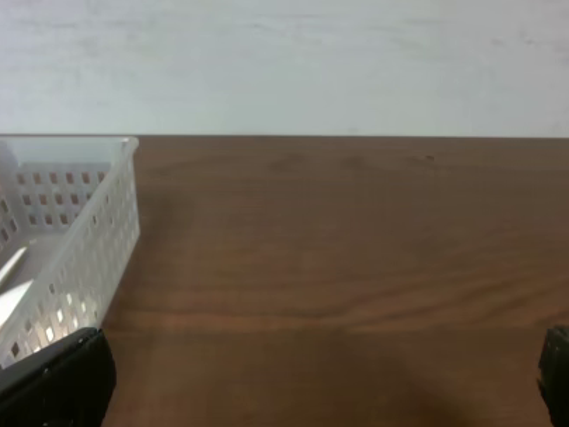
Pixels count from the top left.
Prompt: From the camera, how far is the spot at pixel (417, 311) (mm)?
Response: 345 mm

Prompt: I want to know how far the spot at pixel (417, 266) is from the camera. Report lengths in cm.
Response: 38.8 cm

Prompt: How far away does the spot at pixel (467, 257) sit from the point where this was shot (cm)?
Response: 39.7 cm

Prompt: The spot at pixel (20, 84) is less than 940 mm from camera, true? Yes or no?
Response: yes

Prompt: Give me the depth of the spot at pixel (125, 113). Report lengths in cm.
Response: 61.1 cm

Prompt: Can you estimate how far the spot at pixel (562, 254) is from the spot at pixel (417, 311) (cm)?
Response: 16.6 cm

